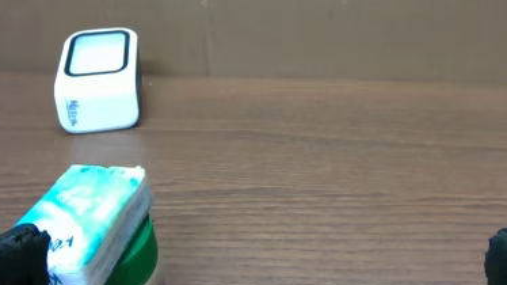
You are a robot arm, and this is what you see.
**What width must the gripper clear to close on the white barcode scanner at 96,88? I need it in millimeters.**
93 millimeters.

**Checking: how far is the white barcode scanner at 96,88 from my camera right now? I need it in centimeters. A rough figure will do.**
49 centimeters.

